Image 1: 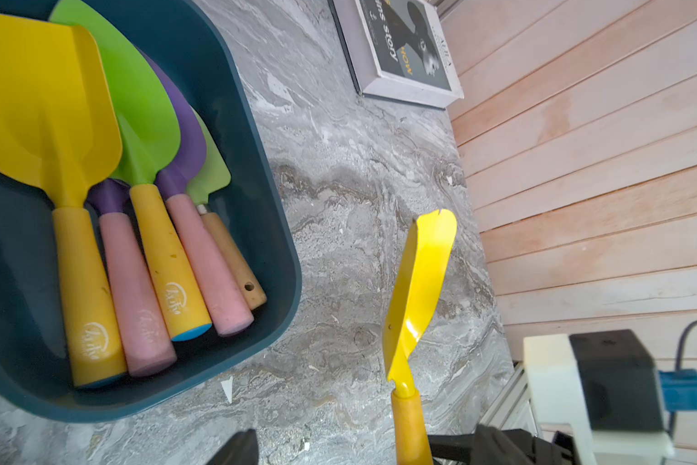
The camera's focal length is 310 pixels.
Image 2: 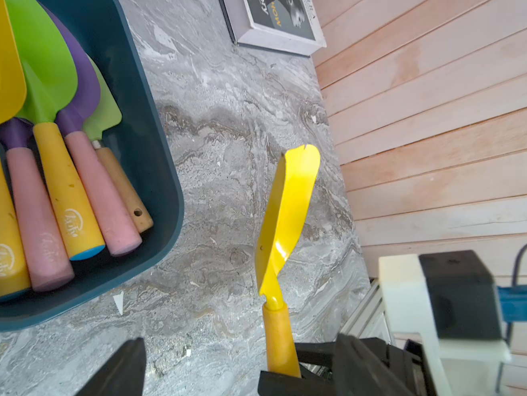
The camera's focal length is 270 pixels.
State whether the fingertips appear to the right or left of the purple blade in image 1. right
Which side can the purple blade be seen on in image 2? left
